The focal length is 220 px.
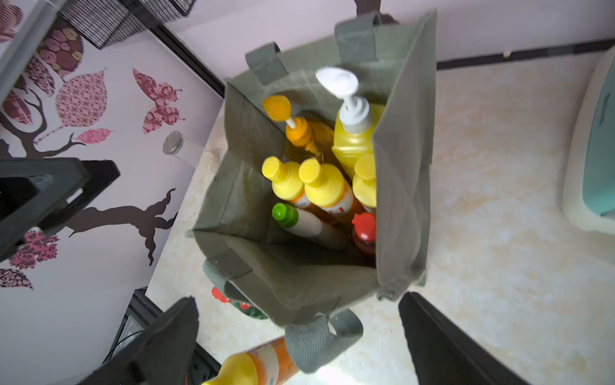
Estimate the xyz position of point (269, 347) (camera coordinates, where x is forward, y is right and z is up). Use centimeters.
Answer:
(30.5, -4.3, -21.4)

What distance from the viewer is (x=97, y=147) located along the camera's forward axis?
1.919 ft

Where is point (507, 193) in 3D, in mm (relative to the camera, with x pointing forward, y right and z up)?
(348, 337, -13)

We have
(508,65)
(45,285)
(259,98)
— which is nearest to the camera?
(259,98)

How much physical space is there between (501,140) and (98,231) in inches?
38.47

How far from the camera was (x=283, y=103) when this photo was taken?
26.7cm

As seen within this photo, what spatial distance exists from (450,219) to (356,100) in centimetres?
28.1

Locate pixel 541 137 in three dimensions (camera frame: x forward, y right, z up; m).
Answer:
(0.352, 0.396, 0.072)

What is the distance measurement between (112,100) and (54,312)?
0.547m

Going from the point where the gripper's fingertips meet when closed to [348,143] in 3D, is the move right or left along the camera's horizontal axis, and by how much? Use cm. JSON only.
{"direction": "right", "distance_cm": 6.0}

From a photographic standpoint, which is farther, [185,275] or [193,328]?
[185,275]

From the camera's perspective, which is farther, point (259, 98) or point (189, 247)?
point (189, 247)

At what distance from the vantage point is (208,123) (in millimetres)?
840

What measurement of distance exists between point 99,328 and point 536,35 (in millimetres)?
1261

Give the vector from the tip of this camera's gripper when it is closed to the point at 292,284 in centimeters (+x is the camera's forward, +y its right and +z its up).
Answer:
(14.1, -0.9, -5.1)

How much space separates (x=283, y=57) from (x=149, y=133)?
2.063ft

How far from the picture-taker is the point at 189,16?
60.3cm

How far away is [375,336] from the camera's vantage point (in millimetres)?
367

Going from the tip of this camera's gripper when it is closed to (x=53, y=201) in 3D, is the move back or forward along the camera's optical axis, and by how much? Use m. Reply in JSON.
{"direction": "forward", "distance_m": 0.042}

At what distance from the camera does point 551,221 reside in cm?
31.4

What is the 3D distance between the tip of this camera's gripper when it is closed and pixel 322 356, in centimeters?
7.6

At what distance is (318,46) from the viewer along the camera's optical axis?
22.8 centimetres

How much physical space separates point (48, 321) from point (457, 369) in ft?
2.953

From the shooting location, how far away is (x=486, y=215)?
0.352 m

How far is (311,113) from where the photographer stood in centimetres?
32.8

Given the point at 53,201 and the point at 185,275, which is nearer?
the point at 53,201

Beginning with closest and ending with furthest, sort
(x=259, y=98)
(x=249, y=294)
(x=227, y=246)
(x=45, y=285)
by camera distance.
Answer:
(x=249, y=294)
(x=227, y=246)
(x=259, y=98)
(x=45, y=285)
